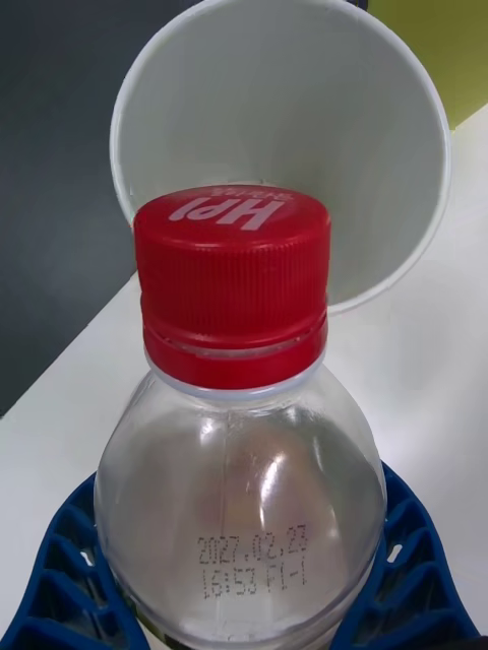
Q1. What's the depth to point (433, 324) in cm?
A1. 47.7 cm.

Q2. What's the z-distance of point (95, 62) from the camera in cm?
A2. 115.5 cm.

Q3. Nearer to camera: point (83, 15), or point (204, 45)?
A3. Point (204, 45).

